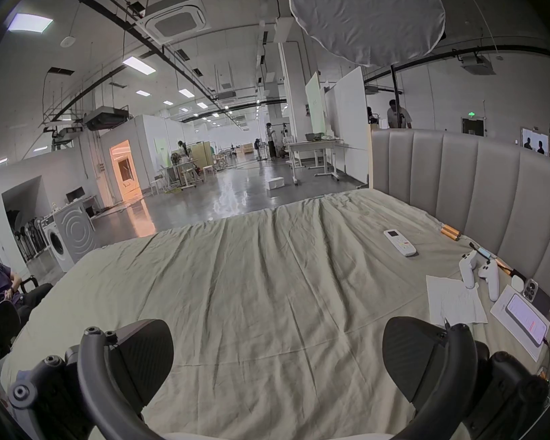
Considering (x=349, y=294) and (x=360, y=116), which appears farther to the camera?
(x=360, y=116)

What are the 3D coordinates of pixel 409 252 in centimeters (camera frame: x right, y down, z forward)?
(38.6, 8.8, 45.6)

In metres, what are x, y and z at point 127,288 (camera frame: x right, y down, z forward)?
(-0.523, 0.233, 0.516)

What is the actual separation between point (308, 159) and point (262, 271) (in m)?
5.204

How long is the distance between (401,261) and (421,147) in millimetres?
509

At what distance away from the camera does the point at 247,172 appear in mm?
5471

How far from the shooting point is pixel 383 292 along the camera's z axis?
1.227 ft

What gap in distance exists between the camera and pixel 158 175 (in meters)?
5.876

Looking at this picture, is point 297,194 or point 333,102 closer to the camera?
point 297,194

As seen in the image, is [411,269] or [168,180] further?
[168,180]

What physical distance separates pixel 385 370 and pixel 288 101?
6.376m

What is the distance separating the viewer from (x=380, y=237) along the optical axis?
579 millimetres

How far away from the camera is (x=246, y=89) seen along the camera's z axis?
6.575 metres

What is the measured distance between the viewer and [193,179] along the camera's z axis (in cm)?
568.4

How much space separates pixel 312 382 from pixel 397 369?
25.3cm

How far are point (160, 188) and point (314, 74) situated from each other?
568.6 centimetres

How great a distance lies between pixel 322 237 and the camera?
641 mm

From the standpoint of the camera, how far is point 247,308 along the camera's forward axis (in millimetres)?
408

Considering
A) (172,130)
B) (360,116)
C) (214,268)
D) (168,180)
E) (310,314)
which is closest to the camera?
(310,314)

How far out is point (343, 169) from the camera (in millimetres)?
3473

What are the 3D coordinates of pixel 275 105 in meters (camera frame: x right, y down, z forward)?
(-0.010, -4.368, 6.472)

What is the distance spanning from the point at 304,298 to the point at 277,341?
12.5 cm

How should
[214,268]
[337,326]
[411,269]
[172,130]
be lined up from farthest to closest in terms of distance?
[172,130], [214,268], [411,269], [337,326]
